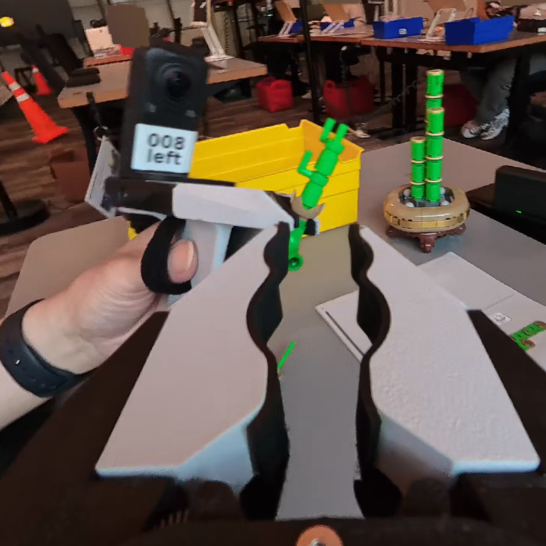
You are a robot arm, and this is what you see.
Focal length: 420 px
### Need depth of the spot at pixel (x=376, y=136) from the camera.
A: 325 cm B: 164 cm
A

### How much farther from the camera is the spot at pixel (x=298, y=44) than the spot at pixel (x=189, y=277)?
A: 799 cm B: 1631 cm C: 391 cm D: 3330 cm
C

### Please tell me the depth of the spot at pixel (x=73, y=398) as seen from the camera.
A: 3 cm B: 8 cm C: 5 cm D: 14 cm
B

